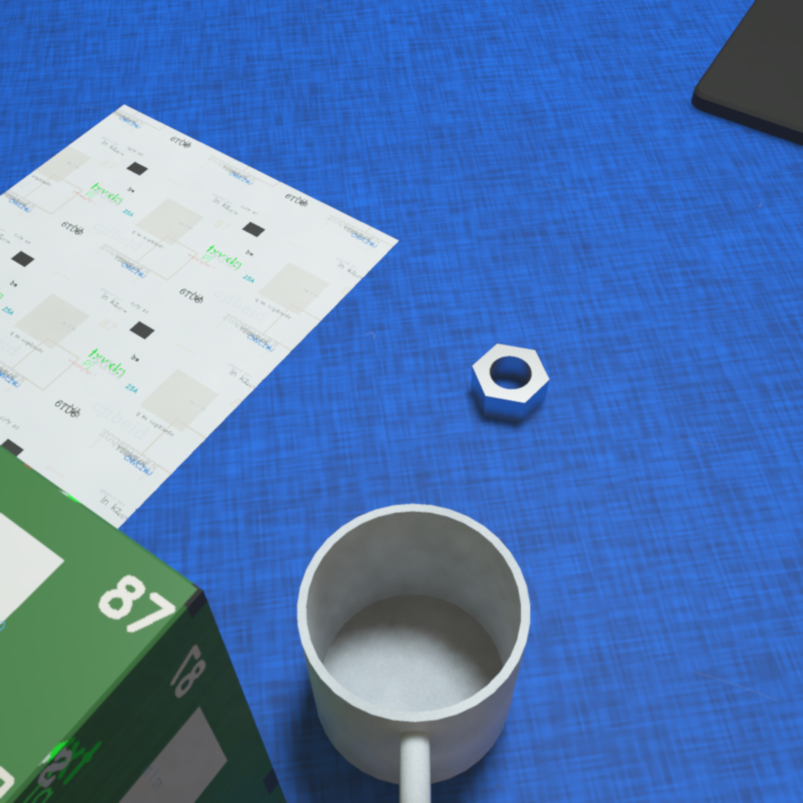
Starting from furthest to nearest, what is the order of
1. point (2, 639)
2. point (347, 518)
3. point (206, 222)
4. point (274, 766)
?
point (206, 222), point (347, 518), point (274, 766), point (2, 639)

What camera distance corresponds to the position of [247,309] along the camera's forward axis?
515mm

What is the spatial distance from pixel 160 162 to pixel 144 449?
204 mm

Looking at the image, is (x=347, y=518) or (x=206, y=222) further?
(x=206, y=222)

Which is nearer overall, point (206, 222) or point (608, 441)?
point (608, 441)

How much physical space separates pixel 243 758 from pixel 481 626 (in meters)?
0.143

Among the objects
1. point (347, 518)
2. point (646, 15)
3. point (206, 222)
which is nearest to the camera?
point (347, 518)

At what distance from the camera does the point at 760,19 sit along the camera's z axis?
2.115 feet

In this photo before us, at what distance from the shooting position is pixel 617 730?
38.6cm

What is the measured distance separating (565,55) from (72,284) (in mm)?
348

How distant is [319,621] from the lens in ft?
1.217

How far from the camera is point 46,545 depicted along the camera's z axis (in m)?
0.215

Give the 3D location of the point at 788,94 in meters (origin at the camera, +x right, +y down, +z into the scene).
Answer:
(0.236, -0.187, 0.599)

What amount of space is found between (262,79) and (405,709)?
0.419 metres

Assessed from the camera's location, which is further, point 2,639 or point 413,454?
point 413,454

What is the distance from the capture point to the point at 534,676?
39.9 centimetres

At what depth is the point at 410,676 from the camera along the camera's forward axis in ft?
1.295

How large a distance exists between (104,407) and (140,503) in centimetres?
6.0

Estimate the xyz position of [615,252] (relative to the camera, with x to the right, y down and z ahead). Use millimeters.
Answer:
(117, -82, 538)

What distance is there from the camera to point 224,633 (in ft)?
1.345

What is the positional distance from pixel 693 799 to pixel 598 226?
1.004 feet

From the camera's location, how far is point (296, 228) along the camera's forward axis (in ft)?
1.805

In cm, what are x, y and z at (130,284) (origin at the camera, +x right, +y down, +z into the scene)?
(-14.5, -6.3, 52.6)
